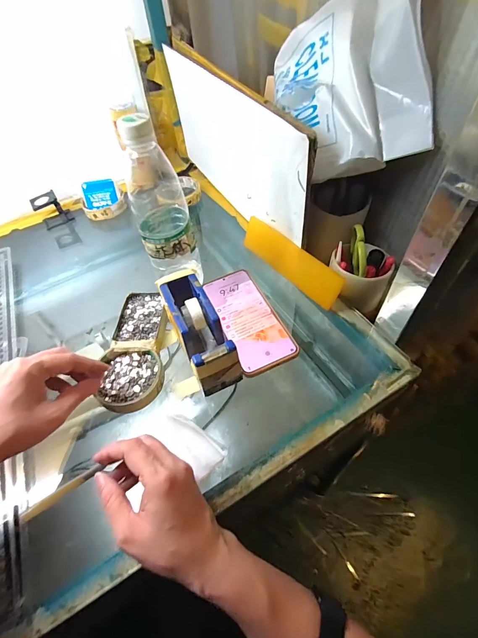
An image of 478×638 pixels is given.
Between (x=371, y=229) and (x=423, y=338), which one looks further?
(x=371, y=229)

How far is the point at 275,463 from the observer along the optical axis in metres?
0.32

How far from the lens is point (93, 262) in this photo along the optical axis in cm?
81.4

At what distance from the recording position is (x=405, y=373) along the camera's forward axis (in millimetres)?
367

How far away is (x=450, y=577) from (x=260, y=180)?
1111 millimetres

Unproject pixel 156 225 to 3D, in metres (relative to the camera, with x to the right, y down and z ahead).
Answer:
(-0.107, -0.123, 0.413)

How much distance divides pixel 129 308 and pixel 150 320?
0.129 ft

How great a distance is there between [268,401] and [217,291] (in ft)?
0.71

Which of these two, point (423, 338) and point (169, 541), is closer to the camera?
point (169, 541)

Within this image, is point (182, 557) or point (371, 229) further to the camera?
point (371, 229)

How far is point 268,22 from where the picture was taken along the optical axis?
531mm

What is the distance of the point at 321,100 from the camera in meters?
0.36

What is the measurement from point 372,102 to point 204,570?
18.54 inches

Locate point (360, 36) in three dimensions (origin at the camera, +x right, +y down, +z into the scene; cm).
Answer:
(12.5, -29.0, 32.4)

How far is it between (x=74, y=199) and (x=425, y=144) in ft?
2.09

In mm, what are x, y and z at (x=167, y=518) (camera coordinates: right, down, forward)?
(-55, 153, 243)

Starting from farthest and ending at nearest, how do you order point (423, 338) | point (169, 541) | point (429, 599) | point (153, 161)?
point (429, 599) → point (153, 161) → point (423, 338) → point (169, 541)

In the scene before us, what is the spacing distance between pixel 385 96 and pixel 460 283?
21.5 cm

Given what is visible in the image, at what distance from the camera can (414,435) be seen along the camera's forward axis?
1019mm

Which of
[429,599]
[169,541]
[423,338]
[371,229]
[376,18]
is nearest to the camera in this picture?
[169,541]

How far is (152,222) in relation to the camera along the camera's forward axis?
409 mm

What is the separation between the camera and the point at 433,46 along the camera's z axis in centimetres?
30.1

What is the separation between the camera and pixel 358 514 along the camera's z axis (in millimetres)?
904
